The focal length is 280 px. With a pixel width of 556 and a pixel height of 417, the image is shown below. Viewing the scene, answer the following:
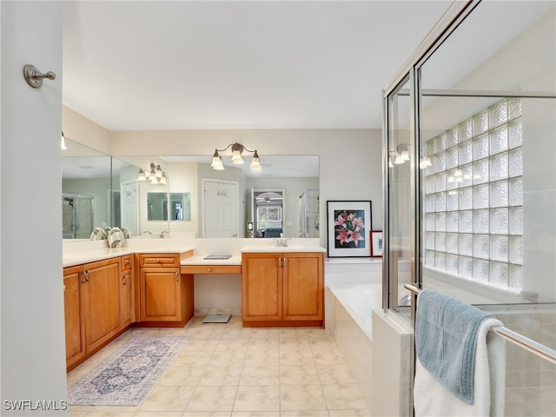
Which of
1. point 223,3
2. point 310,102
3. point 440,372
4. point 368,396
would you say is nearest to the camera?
point 440,372

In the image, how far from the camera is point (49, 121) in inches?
37.1

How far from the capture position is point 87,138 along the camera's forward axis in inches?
123

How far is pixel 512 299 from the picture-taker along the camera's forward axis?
4.80ft

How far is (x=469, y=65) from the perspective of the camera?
1.80m

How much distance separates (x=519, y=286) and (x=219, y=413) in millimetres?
1892

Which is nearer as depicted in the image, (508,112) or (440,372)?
(440,372)

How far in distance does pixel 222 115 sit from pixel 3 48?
2439 mm

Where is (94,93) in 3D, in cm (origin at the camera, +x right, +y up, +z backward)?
(-163, 102, -252)

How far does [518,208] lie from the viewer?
5.07 ft

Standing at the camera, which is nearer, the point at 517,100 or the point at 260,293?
the point at 517,100

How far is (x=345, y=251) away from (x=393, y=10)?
2593 mm

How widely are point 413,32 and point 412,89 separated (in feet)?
2.41

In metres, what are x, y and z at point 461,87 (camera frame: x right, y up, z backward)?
(1.14, 0.75, -1.77)

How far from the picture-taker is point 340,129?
3609mm

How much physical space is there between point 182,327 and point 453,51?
135 inches

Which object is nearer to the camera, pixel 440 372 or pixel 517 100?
pixel 440 372

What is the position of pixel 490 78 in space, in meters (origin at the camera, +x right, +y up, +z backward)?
(1.30, 0.80, -1.75)

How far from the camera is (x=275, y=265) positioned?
318 cm

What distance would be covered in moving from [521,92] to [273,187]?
2598mm

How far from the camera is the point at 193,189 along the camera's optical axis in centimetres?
366

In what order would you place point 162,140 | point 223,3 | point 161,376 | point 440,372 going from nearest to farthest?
point 440,372, point 223,3, point 161,376, point 162,140

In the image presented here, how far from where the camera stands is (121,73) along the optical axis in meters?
2.19
